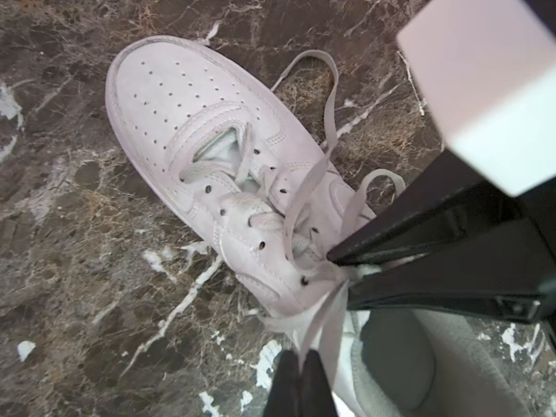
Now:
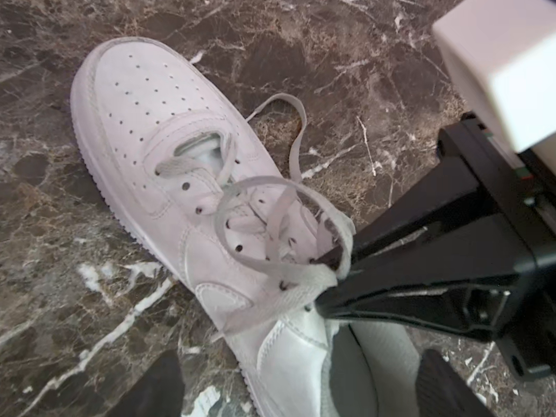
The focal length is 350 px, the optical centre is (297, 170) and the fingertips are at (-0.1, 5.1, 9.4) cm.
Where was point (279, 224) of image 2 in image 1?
[298, 217]
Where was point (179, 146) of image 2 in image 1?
[197, 150]
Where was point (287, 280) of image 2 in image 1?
[307, 276]
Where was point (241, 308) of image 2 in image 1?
[272, 299]
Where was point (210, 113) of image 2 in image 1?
[225, 105]
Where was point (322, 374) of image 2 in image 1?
[352, 358]
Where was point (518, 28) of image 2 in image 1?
[499, 60]
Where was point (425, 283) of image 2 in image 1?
[443, 292]
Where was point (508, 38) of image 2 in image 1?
[484, 78]
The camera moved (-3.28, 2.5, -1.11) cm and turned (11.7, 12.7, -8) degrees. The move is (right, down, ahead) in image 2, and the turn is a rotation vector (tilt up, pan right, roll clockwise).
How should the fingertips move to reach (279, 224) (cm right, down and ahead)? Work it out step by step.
Same point in image 1: (298, 217)
Lens distortion: small
With the camera's turn undone = (298, 217) rotated by (-11.7, -12.7, 8) degrees = (205, 289)
Parallax in x = 205 − 279 = -74 px
Pixels from centre = 205 − 297 = -92 px
Depth = (focal length × move right − pixels from centre × move ahead) ÷ parallax = (350 × (-3.28) − (-92) × (-1.11)) ÷ (-74) = (-1148 − 102.12) ÷ (-74) = -1250.12 ÷ (-74) = 16.9 cm
Right of the camera ≈ -0.8 cm
Down from the camera ≈ 2.4 cm
Offset = (right, down, depth) − fingertips = (-0.8, 2.4, 16.9) − (-0.1, 5.1, 9.4) = (-0.7, -2.7, 7.5) cm
Between the fingers? no
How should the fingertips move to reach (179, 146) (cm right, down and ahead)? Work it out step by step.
Same point in image 1: (197, 150)
Lens distortion: small
With the camera's turn undone = (197, 150) rotated by (-11.7, -12.7, 8) degrees = (104, 202)
Parallax in x = 104 − 179 = -75 px
Pixels from centre = 104 − 297 = -193 px
Depth = (focal length × move right − pixels from centre × move ahead) ÷ parallax = (350 × (-3.28) − (-193) × (-1.11)) ÷ (-75) = (-1148 − 214.23) ÷ (-75) = -1362.23 ÷ (-75) = 18.2 cm
Right of the camera = (x − centre x) × depth ÷ focal length = (179 − 297) × 18.2 ÷ 350 = -6.1 cm
Down from the camera = (y − centre y) × depth ÷ focal length = (146 − 170) × 18.2 ÷ 350 = -1.2 cm
Offset = (right, down, depth) − fingertips = (-6.1, -1.2, 18.2) − (-0.1, 5.1, 9.4) = (-6.0, -6.3, 8.8) cm
Between the fingers? no
